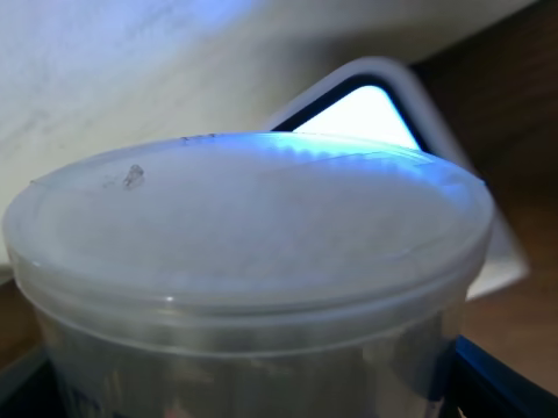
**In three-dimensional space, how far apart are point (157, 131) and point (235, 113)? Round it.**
5 centimeters

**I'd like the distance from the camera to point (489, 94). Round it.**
23 centimeters

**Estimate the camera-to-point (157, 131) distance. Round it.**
24 centimeters

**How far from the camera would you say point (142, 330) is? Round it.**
6 centimeters

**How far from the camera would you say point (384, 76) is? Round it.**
17 centimeters

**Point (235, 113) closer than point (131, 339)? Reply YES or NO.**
NO

